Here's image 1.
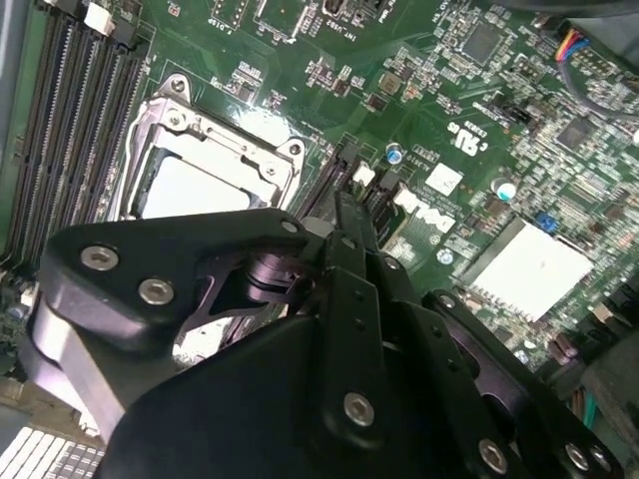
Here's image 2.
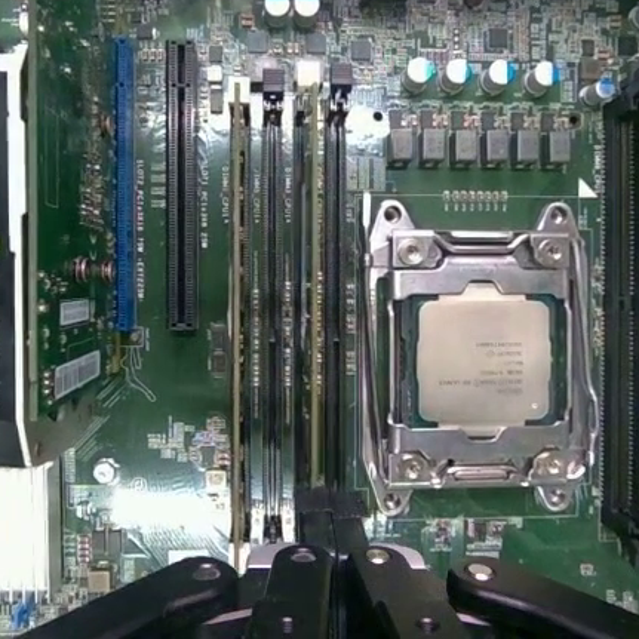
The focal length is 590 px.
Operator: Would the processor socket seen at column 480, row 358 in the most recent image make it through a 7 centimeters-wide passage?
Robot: Yes.
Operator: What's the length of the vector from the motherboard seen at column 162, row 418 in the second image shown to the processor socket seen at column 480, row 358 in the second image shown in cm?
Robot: 10.4 centimeters.
